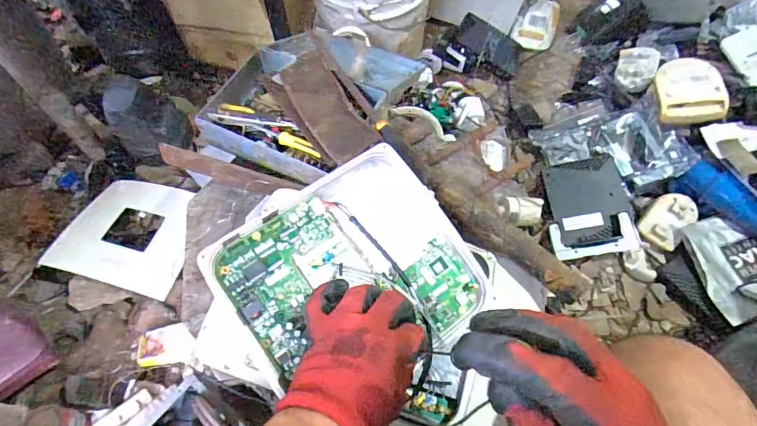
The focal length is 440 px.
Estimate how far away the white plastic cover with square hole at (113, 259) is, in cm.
94.3
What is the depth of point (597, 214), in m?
0.892
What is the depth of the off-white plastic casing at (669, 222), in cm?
89.4
